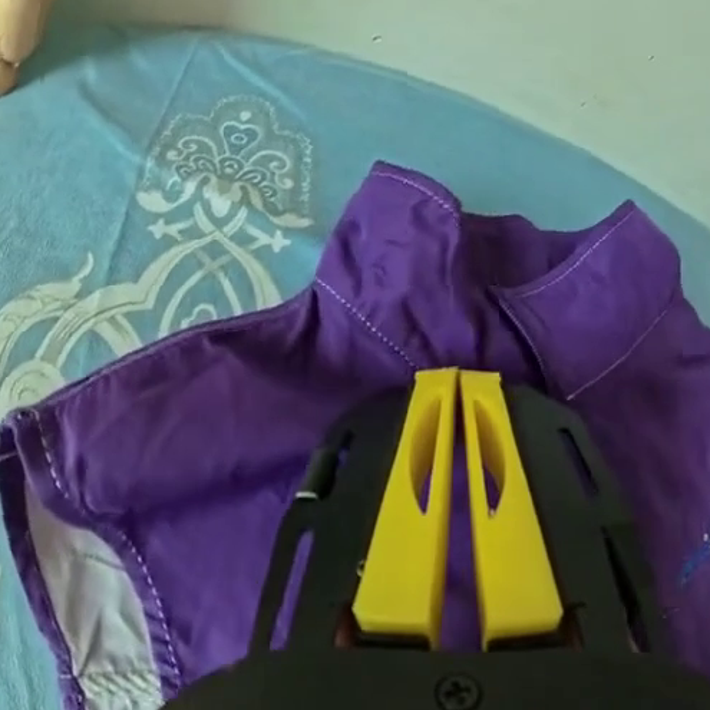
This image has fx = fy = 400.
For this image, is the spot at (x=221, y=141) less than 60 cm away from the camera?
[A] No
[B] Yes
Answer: B
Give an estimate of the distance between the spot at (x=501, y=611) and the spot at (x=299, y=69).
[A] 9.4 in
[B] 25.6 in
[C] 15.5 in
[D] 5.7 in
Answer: C
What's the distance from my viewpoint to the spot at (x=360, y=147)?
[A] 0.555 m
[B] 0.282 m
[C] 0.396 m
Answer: B
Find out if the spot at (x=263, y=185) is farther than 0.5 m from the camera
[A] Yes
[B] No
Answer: B
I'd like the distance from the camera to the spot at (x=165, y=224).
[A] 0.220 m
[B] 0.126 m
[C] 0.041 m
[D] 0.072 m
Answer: A
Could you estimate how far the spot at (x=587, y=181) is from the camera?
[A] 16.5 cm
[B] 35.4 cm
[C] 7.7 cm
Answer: B
